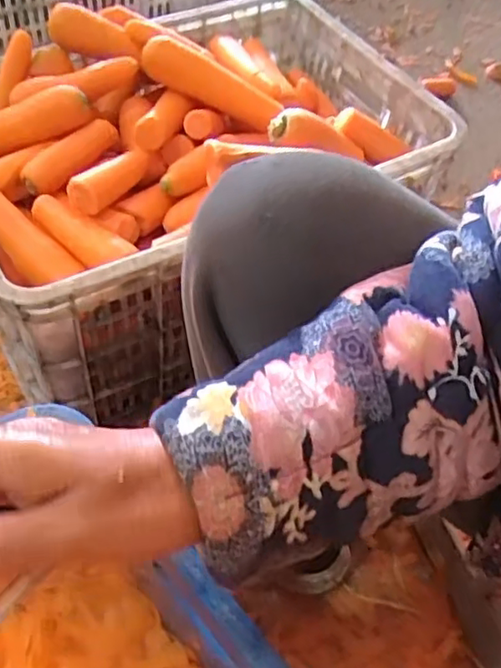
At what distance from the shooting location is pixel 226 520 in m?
0.23

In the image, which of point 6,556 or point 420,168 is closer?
point 6,556

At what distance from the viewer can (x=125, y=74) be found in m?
0.67

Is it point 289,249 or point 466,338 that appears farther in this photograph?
point 289,249

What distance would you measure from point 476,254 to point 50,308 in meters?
0.35

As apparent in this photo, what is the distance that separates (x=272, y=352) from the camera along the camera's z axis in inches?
11.33

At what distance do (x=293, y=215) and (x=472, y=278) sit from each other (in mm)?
92

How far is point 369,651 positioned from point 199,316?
1.495 ft

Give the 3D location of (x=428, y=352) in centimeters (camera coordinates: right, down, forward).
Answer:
(7.4, 0.8, 27.1)

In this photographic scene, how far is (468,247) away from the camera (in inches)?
12.30

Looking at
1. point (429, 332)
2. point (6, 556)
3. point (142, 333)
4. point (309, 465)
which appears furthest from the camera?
point (142, 333)

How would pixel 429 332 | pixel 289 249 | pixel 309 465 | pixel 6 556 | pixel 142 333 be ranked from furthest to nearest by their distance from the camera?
1. pixel 142 333
2. pixel 289 249
3. pixel 429 332
4. pixel 309 465
5. pixel 6 556

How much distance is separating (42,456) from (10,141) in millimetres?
514

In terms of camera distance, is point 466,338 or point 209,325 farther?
point 209,325

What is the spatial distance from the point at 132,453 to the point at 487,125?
1137 mm

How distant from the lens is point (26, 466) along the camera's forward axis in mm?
224

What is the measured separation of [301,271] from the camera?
0.34 m

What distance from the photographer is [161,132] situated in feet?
2.10

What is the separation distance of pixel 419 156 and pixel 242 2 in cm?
33.8

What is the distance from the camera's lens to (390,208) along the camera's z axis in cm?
34.9

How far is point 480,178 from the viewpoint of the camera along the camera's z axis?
107.0 cm

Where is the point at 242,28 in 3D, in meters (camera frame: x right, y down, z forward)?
(-0.012, -0.398, 0.834)

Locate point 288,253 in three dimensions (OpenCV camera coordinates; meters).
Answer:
(0.020, -0.043, 0.338)
